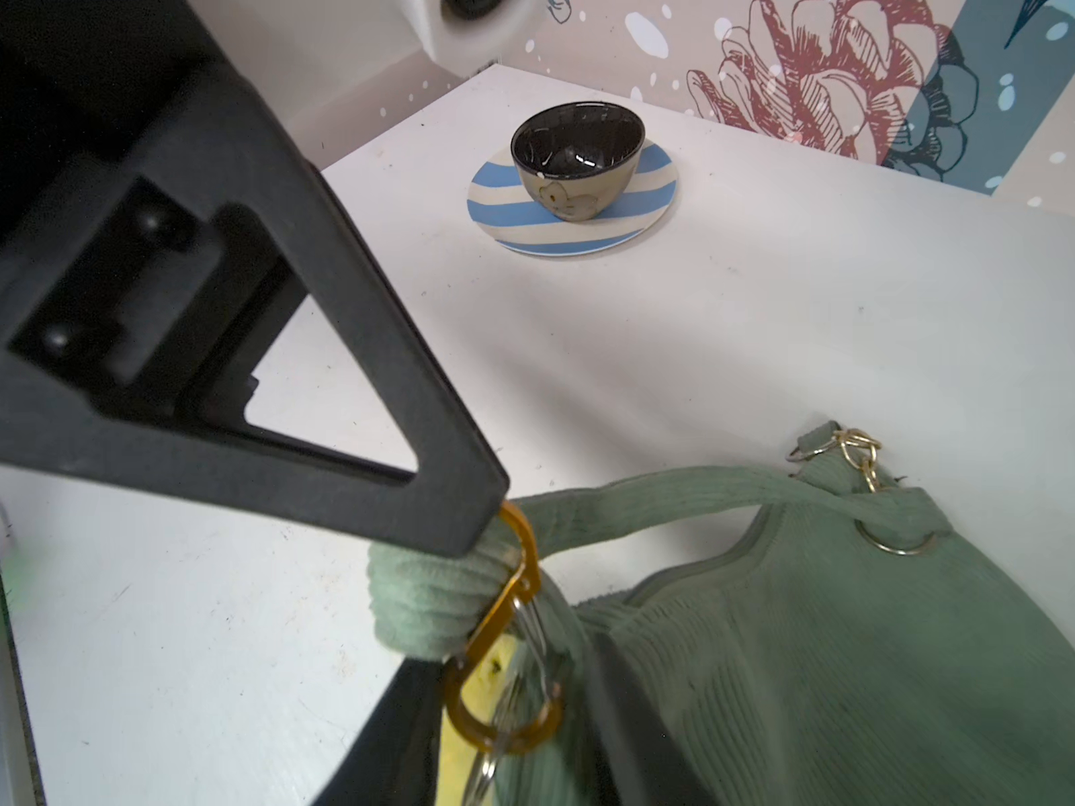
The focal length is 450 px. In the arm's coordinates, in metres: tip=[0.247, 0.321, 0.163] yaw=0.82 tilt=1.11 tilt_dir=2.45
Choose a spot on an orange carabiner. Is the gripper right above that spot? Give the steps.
Orange carabiner: at (492, 670)
Where the gripper would land: (513, 656)
Offset right in the image ≈ -0.002 m
Offset up in the image ≈ -0.003 m
Image right, in the arm's axes = (cos(yaw), sin(yaw)) = (cos(0.82), sin(0.82)) = (0.682, 0.731)
Image up, in the arm's axes = (-sin(yaw), cos(yaw)) = (-0.731, 0.682)
Move = offset right · image right + offset up · image up = -0.002 · (0.682, 0.731) + (-0.003) · (-0.731, 0.682) = (0.001, -0.004) m
Target = tip + move = (0.247, 0.321) + (0.001, -0.004) = (0.248, 0.317) m
Distance to move = √(0.001² + (-0.004)²) = 0.004 m
Lined up (within 0.02 m)? 0.004 < 0.02, so yes
